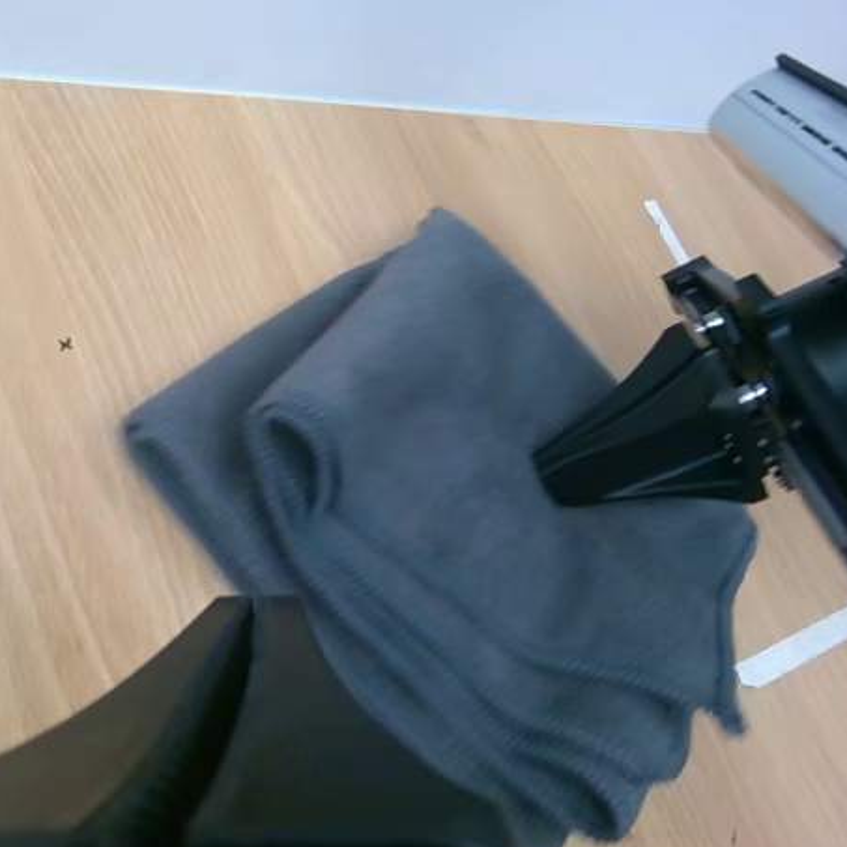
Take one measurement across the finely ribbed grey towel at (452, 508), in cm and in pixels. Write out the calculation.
True size ≈ 21.4 cm
Endpoints: (273, 318), (685, 756)
Size in pixels = √((685 - 273)² + (756 - 318)²) = 601 px
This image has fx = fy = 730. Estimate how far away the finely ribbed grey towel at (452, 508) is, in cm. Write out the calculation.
Depth = focal length · true size / size in pixels = 730 · 21.4 / 601 = 26.0 cm
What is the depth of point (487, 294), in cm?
31.3
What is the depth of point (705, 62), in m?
0.414
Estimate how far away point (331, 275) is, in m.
0.296
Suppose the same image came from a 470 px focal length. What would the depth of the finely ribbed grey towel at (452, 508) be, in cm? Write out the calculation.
Depth = focal length · true size / size in pixels = 470 · 21.4 / 601 = 16.7 cm
